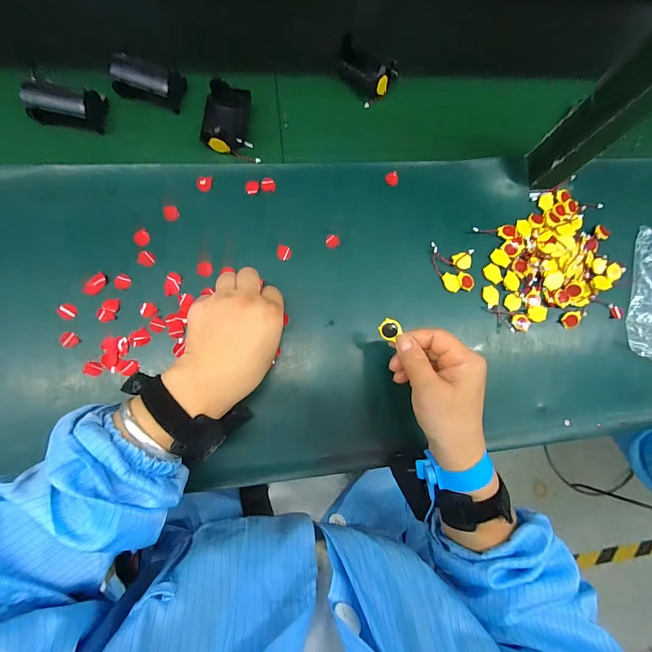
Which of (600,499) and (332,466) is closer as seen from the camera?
(332,466)

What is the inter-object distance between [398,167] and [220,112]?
0.221 meters

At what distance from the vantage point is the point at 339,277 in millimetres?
392

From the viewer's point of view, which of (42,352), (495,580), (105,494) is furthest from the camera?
(42,352)

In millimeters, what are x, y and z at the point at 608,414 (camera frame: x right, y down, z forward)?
(345, 109, 412)

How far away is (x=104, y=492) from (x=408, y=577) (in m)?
0.222

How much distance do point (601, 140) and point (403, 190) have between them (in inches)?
8.33

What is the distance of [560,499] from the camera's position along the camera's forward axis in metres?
1.123

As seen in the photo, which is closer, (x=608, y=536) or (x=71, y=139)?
(x=71, y=139)

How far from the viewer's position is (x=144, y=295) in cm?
36.2

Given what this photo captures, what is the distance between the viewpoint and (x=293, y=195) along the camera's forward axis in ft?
1.301

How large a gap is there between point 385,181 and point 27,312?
1.378 feet

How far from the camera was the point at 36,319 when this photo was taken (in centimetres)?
34.6

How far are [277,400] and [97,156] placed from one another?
351 millimetres

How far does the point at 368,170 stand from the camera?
0.413 m

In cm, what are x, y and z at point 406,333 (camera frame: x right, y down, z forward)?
(7.6, 0.8, 31.9)

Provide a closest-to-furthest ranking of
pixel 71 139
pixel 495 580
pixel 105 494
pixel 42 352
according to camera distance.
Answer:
1. pixel 105 494
2. pixel 495 580
3. pixel 42 352
4. pixel 71 139

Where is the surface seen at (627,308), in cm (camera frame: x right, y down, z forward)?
(38.8, -2.2, 43.5)

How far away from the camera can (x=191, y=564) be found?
234 millimetres

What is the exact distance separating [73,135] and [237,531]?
46.2 cm

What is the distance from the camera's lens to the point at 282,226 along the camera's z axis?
393 millimetres

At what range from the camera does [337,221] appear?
398 mm

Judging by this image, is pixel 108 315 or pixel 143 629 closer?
pixel 143 629
